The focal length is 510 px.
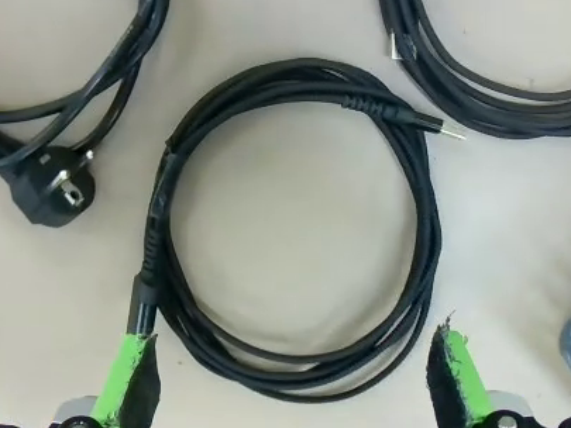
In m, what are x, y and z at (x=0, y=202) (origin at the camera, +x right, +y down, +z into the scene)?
(-0.163, -0.006, 0.260)

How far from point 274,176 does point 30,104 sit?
0.453 ft

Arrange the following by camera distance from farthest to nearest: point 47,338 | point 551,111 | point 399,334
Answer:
1. point 47,338
2. point 399,334
3. point 551,111

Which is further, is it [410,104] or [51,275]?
[51,275]

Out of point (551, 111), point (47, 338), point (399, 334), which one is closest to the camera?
point (551, 111)

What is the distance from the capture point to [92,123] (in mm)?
247

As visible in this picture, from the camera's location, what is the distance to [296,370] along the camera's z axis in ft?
0.902

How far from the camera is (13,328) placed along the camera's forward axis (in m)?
0.281

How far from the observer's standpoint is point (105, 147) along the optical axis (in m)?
0.250

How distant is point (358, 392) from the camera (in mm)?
272

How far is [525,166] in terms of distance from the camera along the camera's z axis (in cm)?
24.3

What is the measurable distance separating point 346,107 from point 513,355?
0.174m

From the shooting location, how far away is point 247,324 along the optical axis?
271 mm

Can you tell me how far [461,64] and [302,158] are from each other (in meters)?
0.092

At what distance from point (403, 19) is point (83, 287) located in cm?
22.0

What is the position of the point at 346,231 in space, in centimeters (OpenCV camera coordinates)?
(3.1, 0.9, 25.6)

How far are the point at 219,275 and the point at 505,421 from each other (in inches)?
7.30

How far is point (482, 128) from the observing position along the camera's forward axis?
9.18 inches

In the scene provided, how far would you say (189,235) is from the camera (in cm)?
26.0

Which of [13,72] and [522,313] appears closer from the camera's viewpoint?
[13,72]

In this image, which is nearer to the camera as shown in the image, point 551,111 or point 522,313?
point 551,111

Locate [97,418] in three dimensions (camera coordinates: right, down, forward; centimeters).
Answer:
(-4.5, 4.9, 11.0)

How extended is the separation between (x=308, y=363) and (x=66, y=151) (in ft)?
0.545
